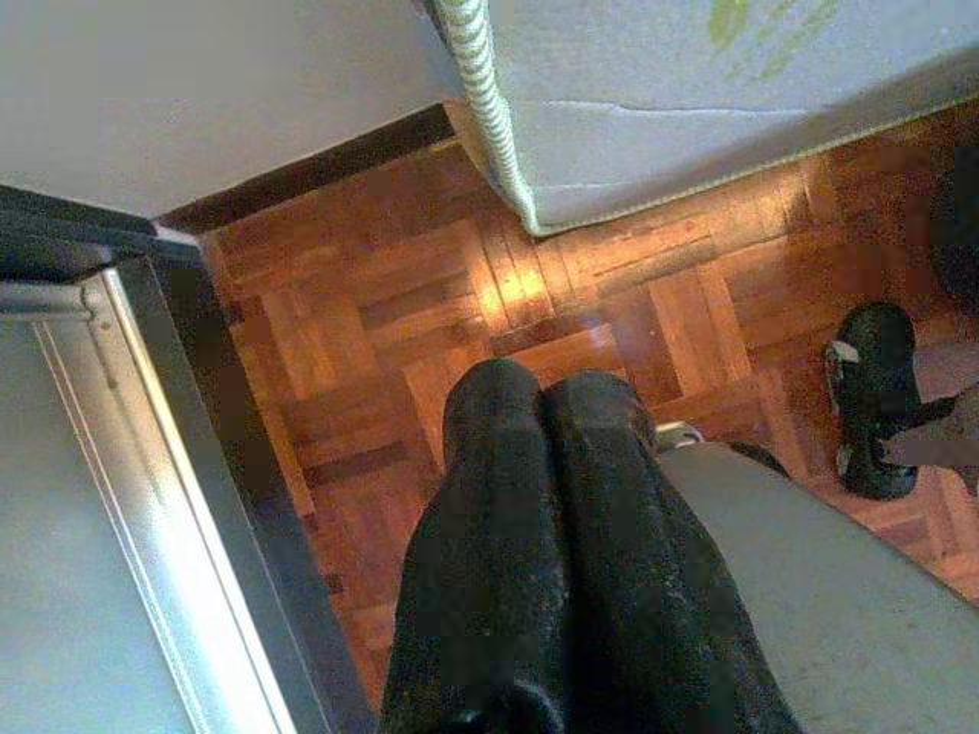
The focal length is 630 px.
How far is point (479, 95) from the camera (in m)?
0.19
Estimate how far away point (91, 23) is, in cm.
30.5
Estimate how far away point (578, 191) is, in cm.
44.6
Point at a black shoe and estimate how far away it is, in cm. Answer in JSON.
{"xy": [872, 352], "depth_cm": 61.2}
